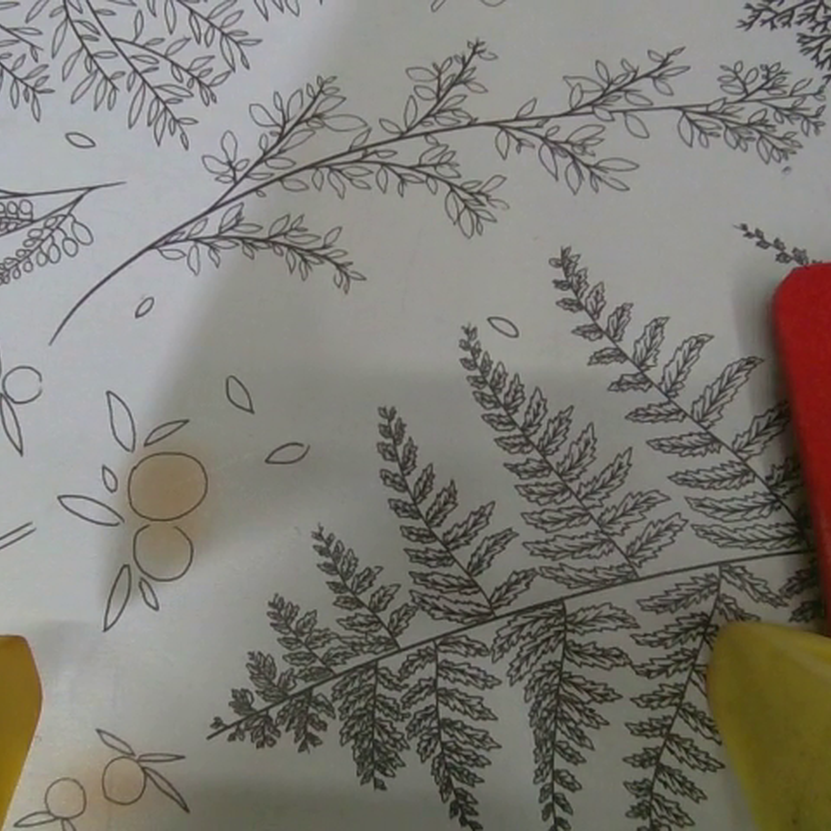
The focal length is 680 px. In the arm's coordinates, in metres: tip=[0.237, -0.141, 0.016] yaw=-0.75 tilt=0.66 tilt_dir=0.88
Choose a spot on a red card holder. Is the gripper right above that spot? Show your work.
Red card holder: pixel (821, 307)
Spot straight below the gripper: (373, 658)
Gap right in the image ≈ 0.066 m
Gap up in the image ≈ 0.049 m
Image right, in the arm's axes = (cos(yaw), sin(yaw)) = (cos(-0.75), sin(-0.75)) = (0.732, -0.682)
Image up, in the arm's axes = (-sin(yaw), cos(yaw)) = (0.682, 0.732)
Move = gap right * image right + gap up * image up = 0.066 * (0.732, -0.682) + 0.049 * (0.682, 0.732) = (0.082, -0.009) m
Target = tip + move = (0.237, -0.141) + (0.082, -0.009) = (0.319, -0.150) m
Distance to move = sqrt(0.082^2 + (-0.009)^2) = 0.082 m
Lined up (within 0.02 m)? 0.082 >= 0.02, so no
